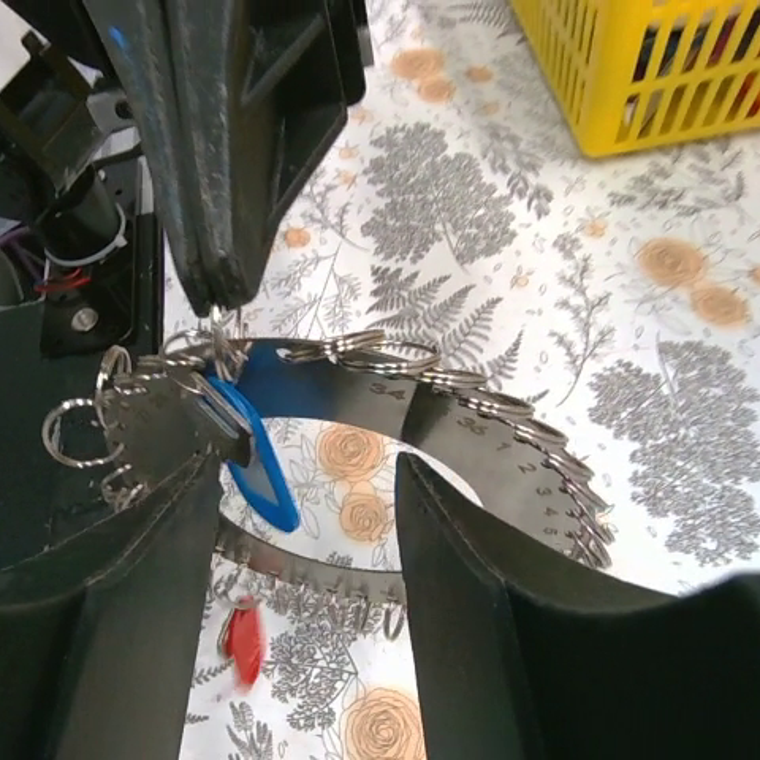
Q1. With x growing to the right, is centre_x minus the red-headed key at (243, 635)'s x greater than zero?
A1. yes

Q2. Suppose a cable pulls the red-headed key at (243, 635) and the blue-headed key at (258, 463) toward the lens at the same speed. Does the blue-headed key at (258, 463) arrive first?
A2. yes

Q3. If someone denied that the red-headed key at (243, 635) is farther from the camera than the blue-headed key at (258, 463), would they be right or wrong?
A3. wrong

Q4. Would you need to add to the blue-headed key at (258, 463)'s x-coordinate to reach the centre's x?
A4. yes

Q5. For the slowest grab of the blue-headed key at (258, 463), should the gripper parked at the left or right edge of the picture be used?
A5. right

